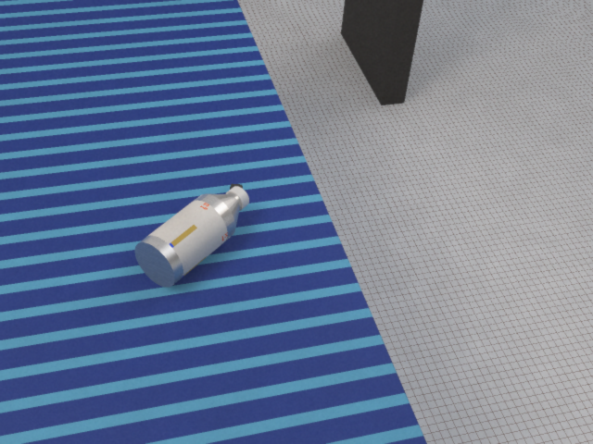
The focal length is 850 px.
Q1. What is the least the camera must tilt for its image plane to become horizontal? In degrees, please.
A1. ~46°.

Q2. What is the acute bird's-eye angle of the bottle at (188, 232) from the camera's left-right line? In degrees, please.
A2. ~53°.

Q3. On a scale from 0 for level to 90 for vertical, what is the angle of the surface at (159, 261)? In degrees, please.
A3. ~90°.

